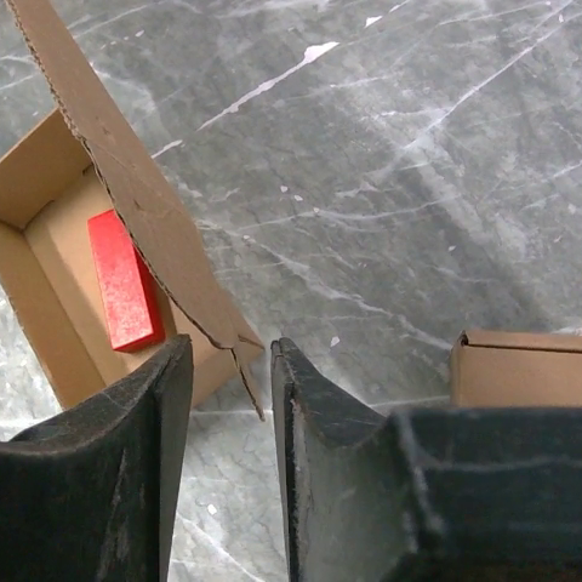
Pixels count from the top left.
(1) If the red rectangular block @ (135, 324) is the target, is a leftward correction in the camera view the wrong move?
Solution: no
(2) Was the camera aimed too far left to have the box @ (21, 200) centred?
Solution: no
